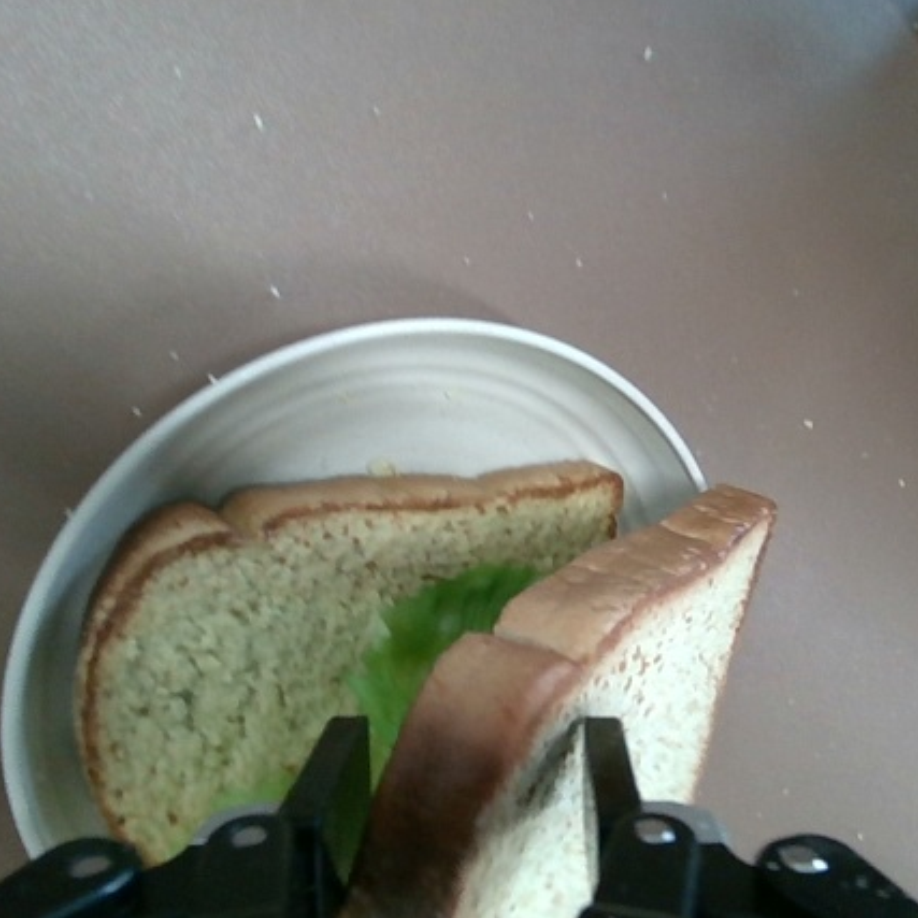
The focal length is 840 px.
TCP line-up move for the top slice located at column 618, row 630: right by 2.7 cm; up by 2.9 cm
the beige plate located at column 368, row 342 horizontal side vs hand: left
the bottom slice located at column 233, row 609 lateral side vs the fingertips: left
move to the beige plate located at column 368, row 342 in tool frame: left by 2.8 cm; up by 8.4 cm; forward by 4.4 cm
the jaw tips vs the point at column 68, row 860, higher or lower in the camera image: higher
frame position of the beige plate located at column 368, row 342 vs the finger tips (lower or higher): higher
